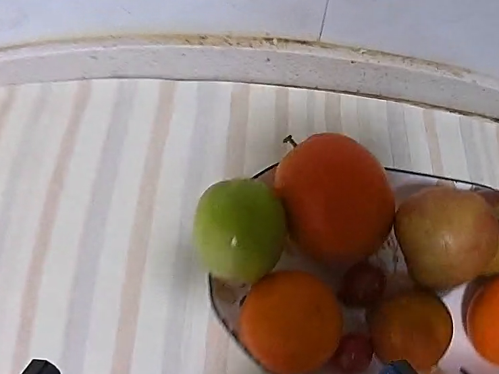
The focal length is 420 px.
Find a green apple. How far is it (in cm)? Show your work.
Pixel: (239, 227)
Edge pixels: (239, 179), (239, 281)
Apparent span = 281 − 179 = 102 px
Actual span ≈ 5.9 cm
Depth = focal length × actual span / apparent span = 420 × 5.9 / 102 = 24.3 cm
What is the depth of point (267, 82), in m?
0.346
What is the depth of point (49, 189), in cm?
32.0
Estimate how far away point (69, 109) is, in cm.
34.5
